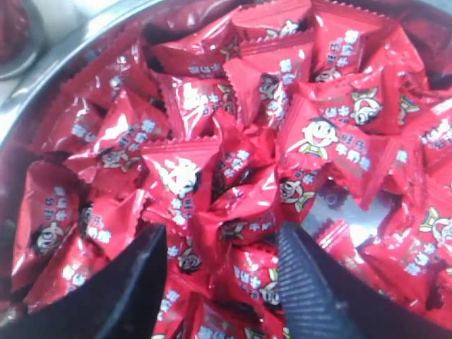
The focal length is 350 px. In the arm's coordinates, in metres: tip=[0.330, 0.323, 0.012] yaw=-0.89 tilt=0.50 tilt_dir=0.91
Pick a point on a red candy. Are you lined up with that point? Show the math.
Red candy: at (79, 259)
Spot straight below the gripper: (224, 245)
Offset right in the image ~ -0.056 m
Offset up in the image ~ -0.007 m
Image right, in the arm's axes = (cos(yaw), sin(yaw)) = (cos(-0.89), sin(-0.89)) = (0.629, -0.777)
Image up, in the arm's axes = (-sin(yaw), cos(yaw)) = (0.777, 0.629)
Move = offset right * image right + offset up * image up = -0.056 * (0.629, -0.777) + (-0.007) * (0.777, 0.629) = (-0.041, 0.039) m
New position = tip + move = (0.330, 0.323) + (-0.041, 0.039) = (0.289, 0.362) m
Length of the move = sqrt((-0.041)**2 + 0.039**2) = 0.057 m
Lined up (within 0.02 m)? 0.057 >= 0.02, so no
